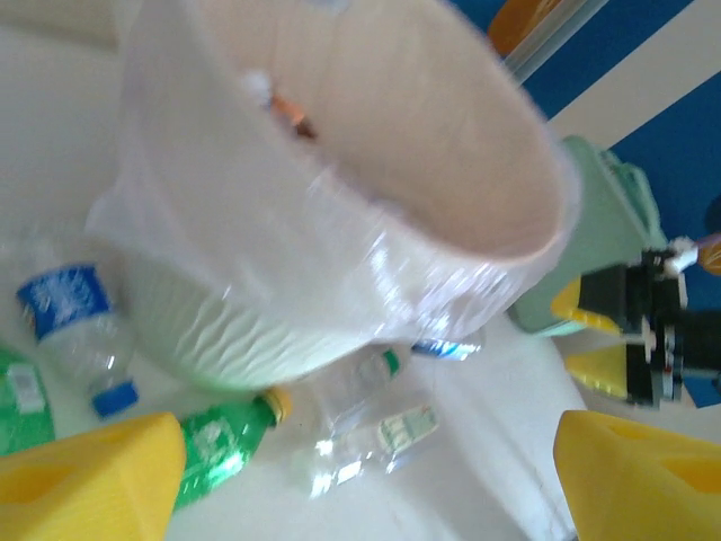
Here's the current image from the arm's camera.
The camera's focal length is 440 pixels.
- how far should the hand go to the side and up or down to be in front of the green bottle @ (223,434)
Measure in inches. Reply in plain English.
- Adjust 4.2 in to the left and 7.2 in down.
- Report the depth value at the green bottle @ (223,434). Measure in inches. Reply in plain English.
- About 13.0 in from the camera.
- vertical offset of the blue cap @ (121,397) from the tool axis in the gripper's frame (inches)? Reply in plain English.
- In the end effector's frame, the vertical correction needed to align with the blue cap @ (121,397) is 6.2 in down.
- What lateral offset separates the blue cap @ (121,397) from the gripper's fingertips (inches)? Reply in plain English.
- Close to 7.2 in to the left.
